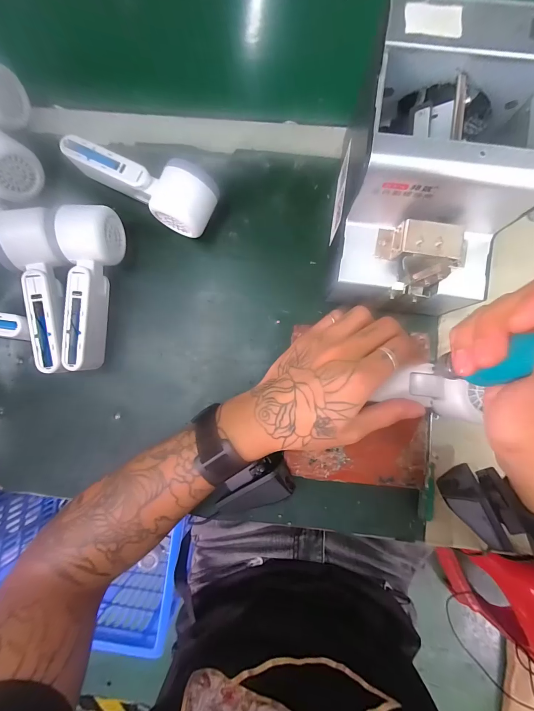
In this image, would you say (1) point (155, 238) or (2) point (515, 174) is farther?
(1) point (155, 238)

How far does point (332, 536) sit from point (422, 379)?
28.1cm

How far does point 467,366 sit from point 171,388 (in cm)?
27.4

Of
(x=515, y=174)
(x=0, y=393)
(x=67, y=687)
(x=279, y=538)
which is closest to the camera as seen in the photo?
(x=515, y=174)

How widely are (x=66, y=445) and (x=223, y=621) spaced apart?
0.906 feet

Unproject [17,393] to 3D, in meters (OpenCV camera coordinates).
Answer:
(-0.271, 0.041, 0.332)

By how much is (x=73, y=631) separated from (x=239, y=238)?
0.378 meters

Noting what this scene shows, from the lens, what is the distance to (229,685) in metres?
0.251

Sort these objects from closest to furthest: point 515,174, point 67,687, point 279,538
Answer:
point 515,174
point 67,687
point 279,538

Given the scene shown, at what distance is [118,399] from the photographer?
0.336m

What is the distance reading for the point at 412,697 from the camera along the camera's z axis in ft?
1.017

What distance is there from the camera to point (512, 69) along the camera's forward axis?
207mm

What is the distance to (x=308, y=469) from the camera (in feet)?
0.939

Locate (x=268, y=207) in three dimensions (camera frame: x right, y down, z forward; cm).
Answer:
(0.1, -16.7, 34.3)

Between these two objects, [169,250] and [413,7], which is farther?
[169,250]

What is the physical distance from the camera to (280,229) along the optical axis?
0.345 metres

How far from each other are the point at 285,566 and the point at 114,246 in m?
0.442

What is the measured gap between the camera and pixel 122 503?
0.254 m

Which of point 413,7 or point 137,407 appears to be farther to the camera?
point 137,407

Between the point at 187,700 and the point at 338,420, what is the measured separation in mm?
239

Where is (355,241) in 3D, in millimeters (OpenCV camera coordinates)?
(75, -96, 258)

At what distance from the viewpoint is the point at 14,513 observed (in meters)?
0.701

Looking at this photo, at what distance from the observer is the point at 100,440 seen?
331 mm
